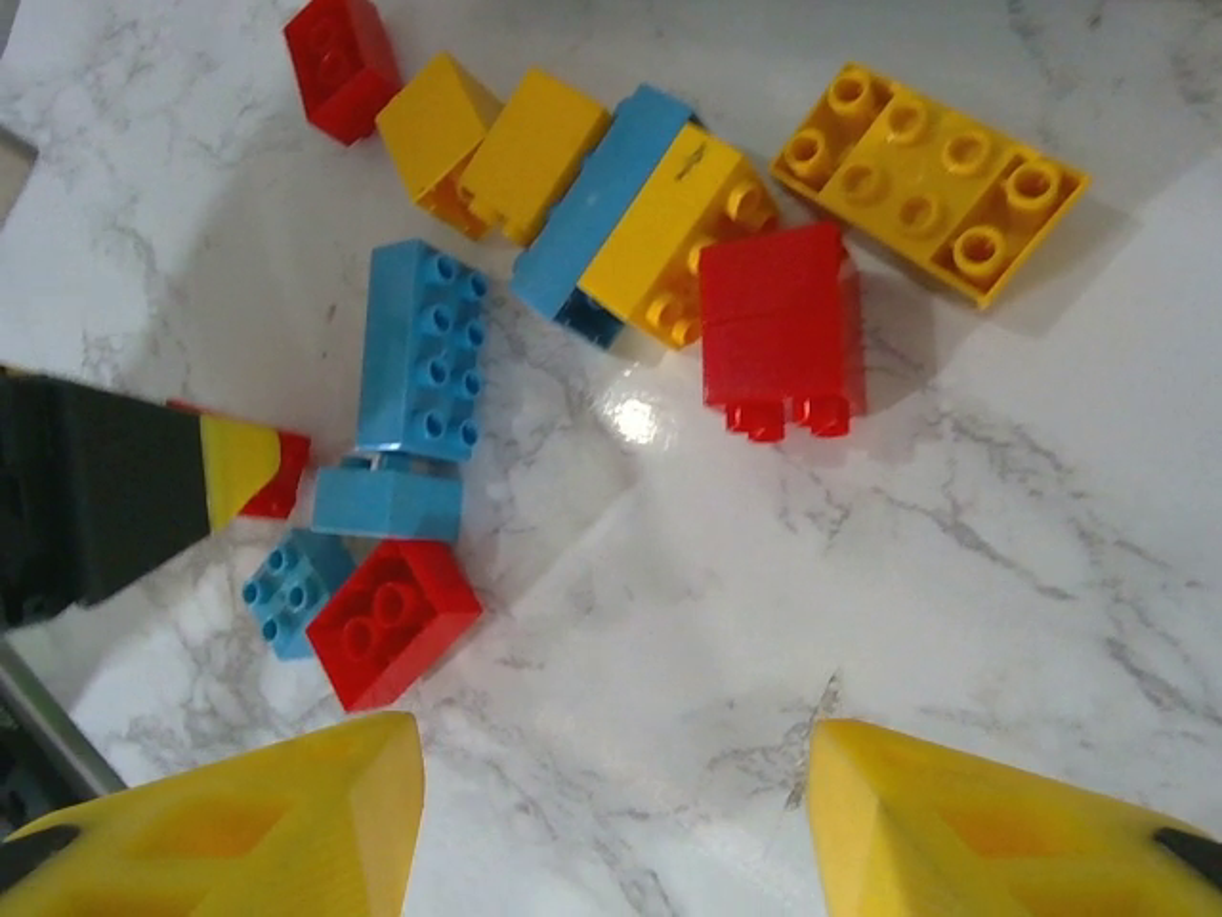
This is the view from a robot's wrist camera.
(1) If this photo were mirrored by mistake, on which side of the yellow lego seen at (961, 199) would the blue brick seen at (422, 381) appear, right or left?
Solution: Right.
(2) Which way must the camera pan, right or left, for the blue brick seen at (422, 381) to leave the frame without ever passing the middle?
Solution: Right.
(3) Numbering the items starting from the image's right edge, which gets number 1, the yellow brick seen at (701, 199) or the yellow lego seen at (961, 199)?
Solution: The yellow lego.
